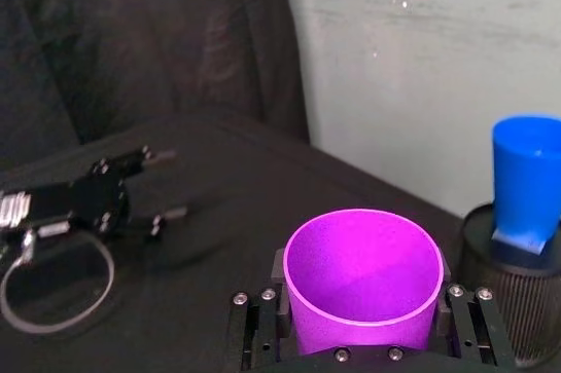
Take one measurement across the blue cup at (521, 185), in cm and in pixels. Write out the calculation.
Real size ≈ 10.2 cm
Edge pixels: (501, 240), (548, 116)
Size in the image = √((548 − 501)² + (240 − 116)²) = 133 px
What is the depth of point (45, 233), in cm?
34.9
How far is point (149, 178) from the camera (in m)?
0.62
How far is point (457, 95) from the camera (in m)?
0.75
